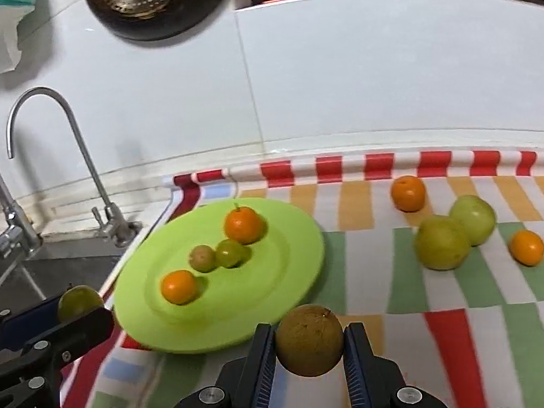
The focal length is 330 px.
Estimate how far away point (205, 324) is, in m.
0.27
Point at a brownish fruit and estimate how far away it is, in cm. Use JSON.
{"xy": [310, 340], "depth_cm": 10.6}
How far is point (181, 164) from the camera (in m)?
0.47
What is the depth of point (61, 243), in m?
0.48
